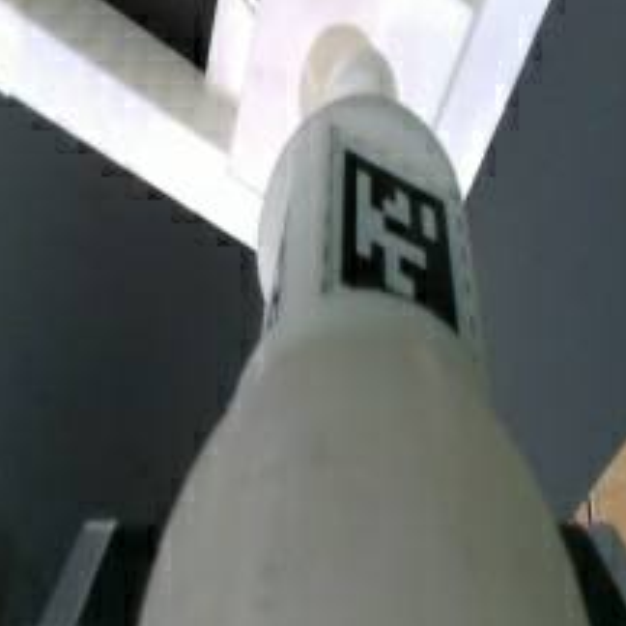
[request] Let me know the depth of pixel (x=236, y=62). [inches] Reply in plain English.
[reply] The depth of pixel (x=236, y=62) is 7.4 in.
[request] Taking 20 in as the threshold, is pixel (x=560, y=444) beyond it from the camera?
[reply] nope
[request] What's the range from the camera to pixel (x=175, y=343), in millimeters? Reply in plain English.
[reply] The range from the camera to pixel (x=175, y=343) is 257 mm.
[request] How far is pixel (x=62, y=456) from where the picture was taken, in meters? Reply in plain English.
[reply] Pixel (x=62, y=456) sits 0.294 m from the camera.
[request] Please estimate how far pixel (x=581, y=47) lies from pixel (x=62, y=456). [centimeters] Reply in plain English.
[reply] The Euclidean distance from pixel (x=581, y=47) to pixel (x=62, y=456) measures 31.2 cm.
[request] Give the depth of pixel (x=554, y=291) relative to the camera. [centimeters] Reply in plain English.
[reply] The range from the camera to pixel (x=554, y=291) is 23.9 cm.
